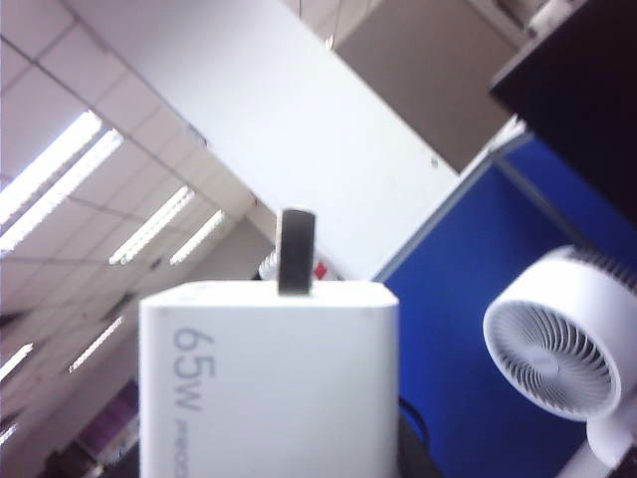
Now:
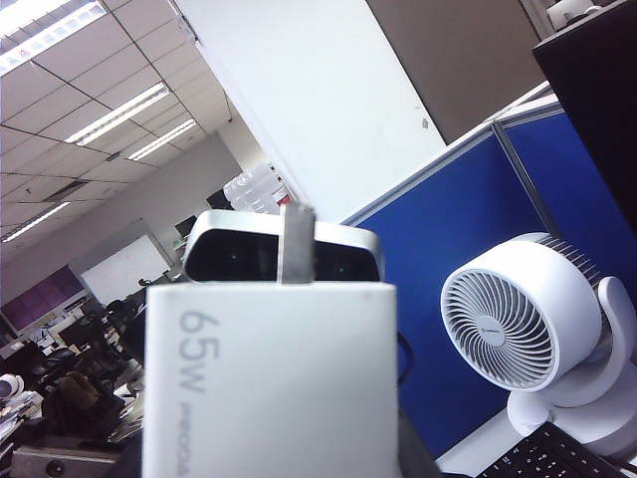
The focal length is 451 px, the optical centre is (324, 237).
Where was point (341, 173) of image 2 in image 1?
[369, 227]
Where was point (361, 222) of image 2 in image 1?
[389, 276]
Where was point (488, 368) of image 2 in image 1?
[552, 402]
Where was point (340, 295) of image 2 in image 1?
moved
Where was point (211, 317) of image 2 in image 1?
moved
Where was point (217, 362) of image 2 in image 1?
moved
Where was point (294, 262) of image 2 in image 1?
moved
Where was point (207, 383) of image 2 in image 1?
moved
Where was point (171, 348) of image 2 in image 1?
moved
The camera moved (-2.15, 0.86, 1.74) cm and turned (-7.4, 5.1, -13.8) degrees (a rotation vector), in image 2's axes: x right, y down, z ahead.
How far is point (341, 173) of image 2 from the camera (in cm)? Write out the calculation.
In image 1: (369, 227)
Lens distortion: small
With the camera's turn undone = (369, 227) rotated by (7.4, -5.1, 13.8) degrees = (337, 175)
Shift in x = 337 - 341 = -4 px, too small to triangulate
Estimated depth ~ 267.6 cm
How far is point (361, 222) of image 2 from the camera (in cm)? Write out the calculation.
In image 1: (389, 276)
Lens distortion: small
With the camera's turn undone = (389, 276) rotated by (7.4, -5.1, 13.8) degrees = (344, 227)
Shift in x = 344 - 361 = -17 px
Pixels from centre = 344 - 324 = 20 px
Depth = (focal length * move right - pixels from centre * move ahead) / shift = (451 * (-2.15) - 20 * 1.74) / (-17) = (-969.65 - 34.8) / (-17) = -1004.45 / (-17) = 59.1 cm
